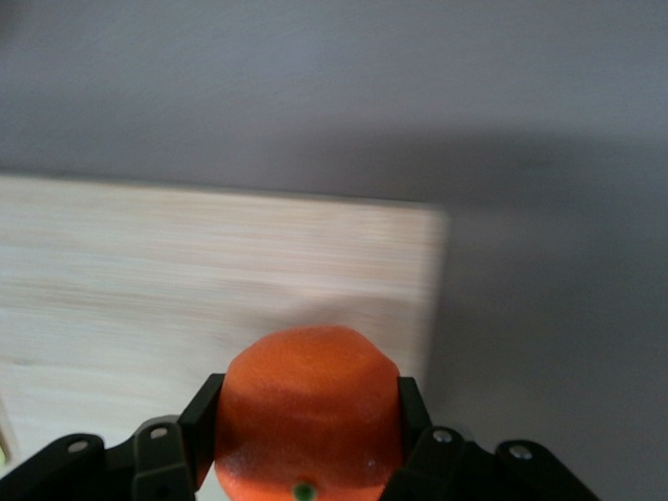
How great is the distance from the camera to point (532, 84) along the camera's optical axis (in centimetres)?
16.8

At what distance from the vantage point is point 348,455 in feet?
0.40

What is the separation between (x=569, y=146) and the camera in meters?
0.17

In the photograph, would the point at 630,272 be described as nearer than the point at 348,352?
No

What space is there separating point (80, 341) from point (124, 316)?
3.4 centimetres

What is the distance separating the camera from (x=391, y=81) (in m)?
0.17

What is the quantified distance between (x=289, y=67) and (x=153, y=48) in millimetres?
61

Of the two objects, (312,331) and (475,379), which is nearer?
(312,331)

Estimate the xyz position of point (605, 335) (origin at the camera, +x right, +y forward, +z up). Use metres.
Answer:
(0.135, 0.202, -0.041)

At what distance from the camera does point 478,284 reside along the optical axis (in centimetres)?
19.9

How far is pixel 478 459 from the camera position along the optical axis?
0.11m

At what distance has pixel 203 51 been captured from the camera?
175 mm

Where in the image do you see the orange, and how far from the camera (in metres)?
[310, 412], 0.125 metres

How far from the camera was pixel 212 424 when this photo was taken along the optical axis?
0.448 feet

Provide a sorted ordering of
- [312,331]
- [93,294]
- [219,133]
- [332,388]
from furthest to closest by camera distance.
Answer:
[93,294] → [219,133] → [312,331] → [332,388]

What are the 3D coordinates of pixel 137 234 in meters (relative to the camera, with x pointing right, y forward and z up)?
(-0.097, 0.195, 0.010)

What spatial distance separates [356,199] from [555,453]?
0.610ft

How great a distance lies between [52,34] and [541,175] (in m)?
0.23
